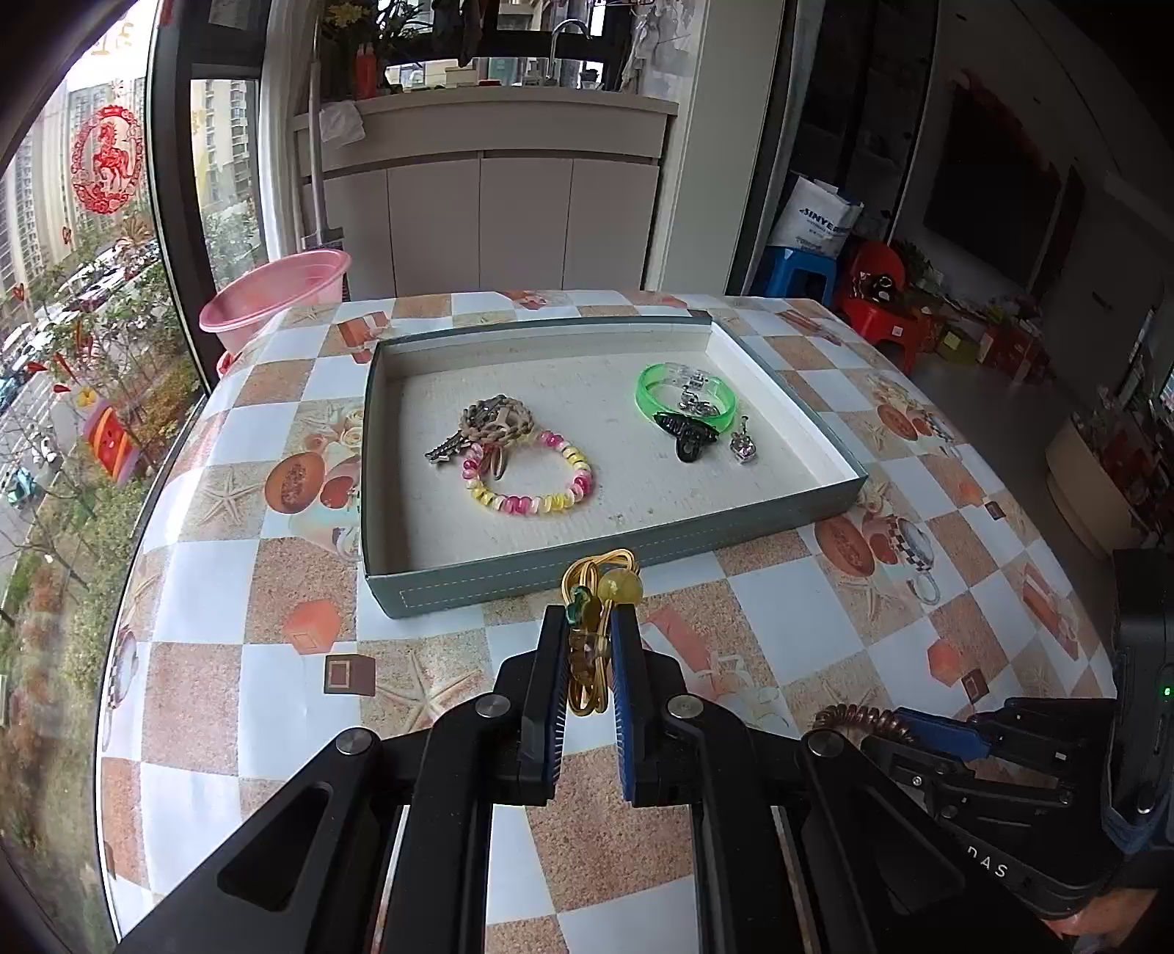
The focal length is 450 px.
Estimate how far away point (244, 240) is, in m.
0.91
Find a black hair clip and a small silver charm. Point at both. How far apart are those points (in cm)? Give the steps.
Black hair clip: pixel (690, 432), depth ≈ 28.0 cm
Small silver charm: pixel (743, 448), depth ≈ 29.2 cm
Difference across the image ≈ 4.0 cm
Depth difference = 29.2 − 28.0 = 1.2 cm
Distance = √(difference across the image² + depth difference²) = √(4.0² + 1.2²) = 4.2 cm
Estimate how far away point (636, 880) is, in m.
0.13
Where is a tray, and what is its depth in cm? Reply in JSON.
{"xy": [434, 551], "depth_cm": 22.0}
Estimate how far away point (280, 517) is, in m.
0.22
